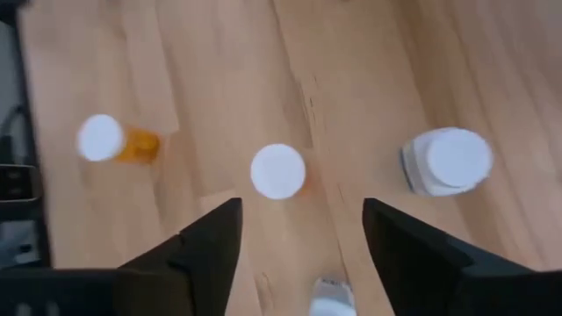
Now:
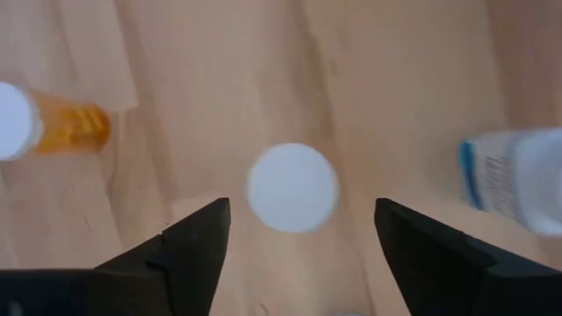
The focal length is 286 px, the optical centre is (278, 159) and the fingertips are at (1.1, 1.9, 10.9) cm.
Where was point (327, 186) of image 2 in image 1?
[301, 170]
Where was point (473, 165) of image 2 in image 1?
[405, 161]
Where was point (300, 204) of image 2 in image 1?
[284, 179]
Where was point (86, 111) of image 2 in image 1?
[147, 135]
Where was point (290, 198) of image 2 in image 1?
[277, 176]
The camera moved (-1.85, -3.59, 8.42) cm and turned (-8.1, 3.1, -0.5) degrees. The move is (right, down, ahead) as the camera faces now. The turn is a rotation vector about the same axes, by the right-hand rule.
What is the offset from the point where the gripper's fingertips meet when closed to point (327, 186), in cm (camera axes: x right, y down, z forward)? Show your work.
In image 1: (301, 170)
Lens distortion: small
Corrected for the turn = (301, 170) rotated by (8.1, -3.1, 0.5) degrees = (286, 130)
Shift in y = 130 - 186 = -56 px
Pixels from centre = 130 - 159 = -29 px
Depth = (focal length × move down - pixels from centre × move ahead) / shift = (286 × (-3.59) - (-29) × 8.42) / (-56) = (-1026.74 - (-244.18)) / (-56) = -782.56 / (-56) = 14.0 cm
Right of the camera = (x - centre x) × depth / focal length = (327 - 278) × 14.0 / 286 = 2.4 cm
Down from the camera = (y - centre y) × depth / focal length = (186 - 159) × 14.0 / 286 = 1.3 cm
From the fingertips = (right, down, depth) - fingertips = (2.4, 1.3, 14.0) - (1.1, 1.9, 10.9) = (1.3, -0.6, 3.1) cm
Between the fingers? no
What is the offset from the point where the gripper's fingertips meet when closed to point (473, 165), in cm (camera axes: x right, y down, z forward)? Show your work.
In image 1: (405, 161)
Lens distortion: small
Corrected for the turn = (405, 161) rotated by (8.1, -3.1, 0.5) degrees = (388, 122)
Shift in x = 388 - 473 = -85 px
Pixels from centre = 388 - 278 = 110 px
Depth = (focal length × move right - pixels from centre × move ahead) / shift = (286 × (-1.85) - 110 × 8.42) / (-85) = (-529.1 - 926.2) / (-85) = -1455.3 / (-85) = 17.1 cm
Right of the camera ≈ 11.8 cm
Down from the camera ≈ 0.4 cm
From the fingertips = (right, down, depth) - fingertips = (11.8, 0.4, 17.1) - (1.1, 1.9, 10.9) = (10.7, -1.5, 6.2) cm
Between the fingers? no
